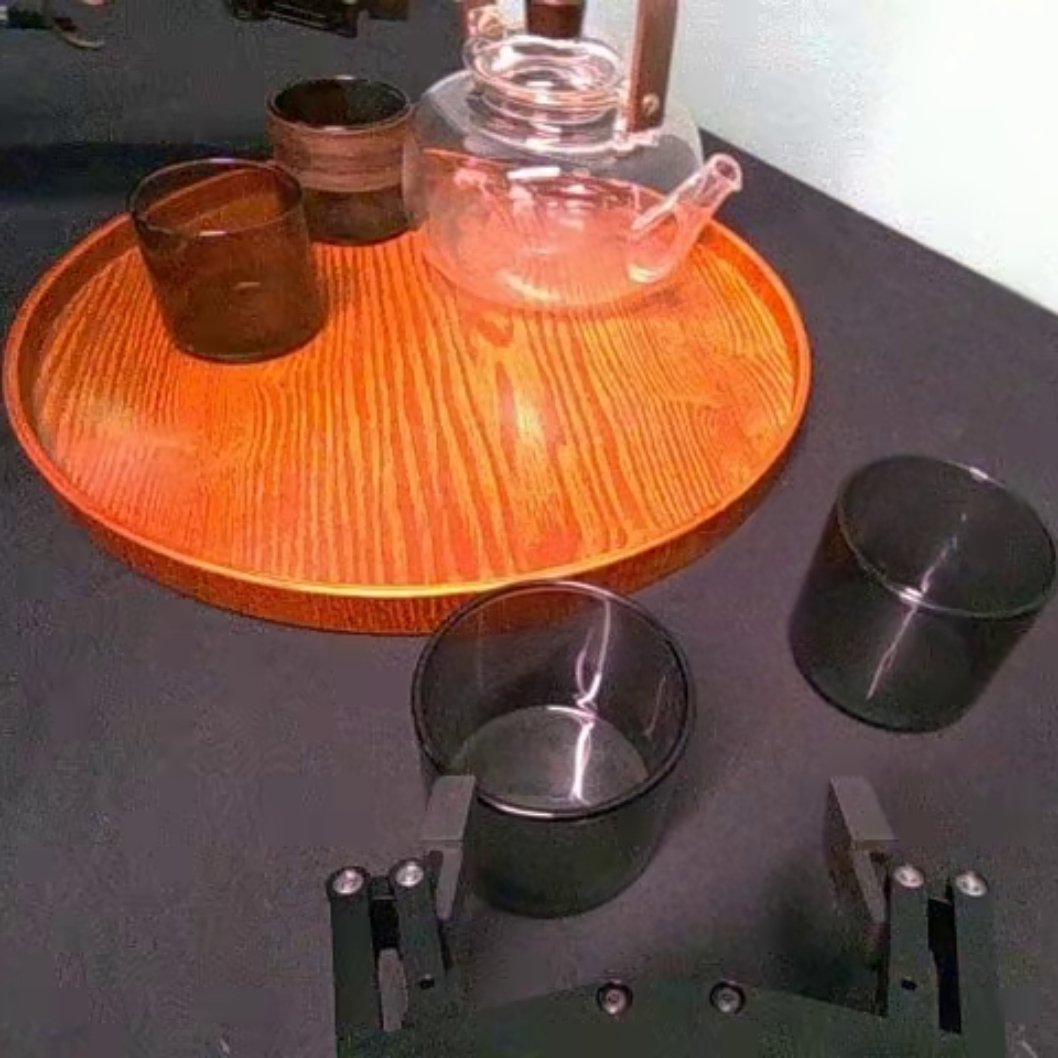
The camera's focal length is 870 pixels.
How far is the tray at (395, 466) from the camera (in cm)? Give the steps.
Real span ~ 28.6 cm
Opposite edges: (11, 422), (798, 431)
Span in the image = sqrt((798 - 11)**2 + (431 - 422)**2) = 787 px
Depth = focal length * real span / span in the image = 870 * 28.6 / 787 = 31.6 cm
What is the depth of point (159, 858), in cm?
22.2
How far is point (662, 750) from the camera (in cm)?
22.7
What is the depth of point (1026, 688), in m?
0.28
